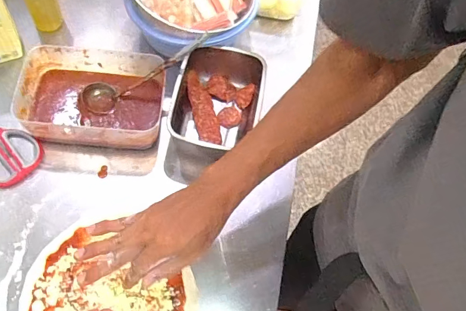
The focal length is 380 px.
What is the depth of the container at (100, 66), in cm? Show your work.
Edges: (14, 91), (162, 103)
Physical size: about 23.9 cm
Apparent size = sqrt((162 - 14)^2 + (103 - 91)^2) = 148 px
Distance = focal length * physical size / apparent size = 380 * 23.9 / 148 = 61.4 cm
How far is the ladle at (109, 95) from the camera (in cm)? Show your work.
Edges: (78, 94), (210, 37)
Physical size: about 22.7 cm
Apparent size = sqrt((210 - 78)^2 + (94 - 37)^2) = 144 px
Distance = focal length * physical size / apparent size = 380 * 22.7 / 144 = 59.9 cm
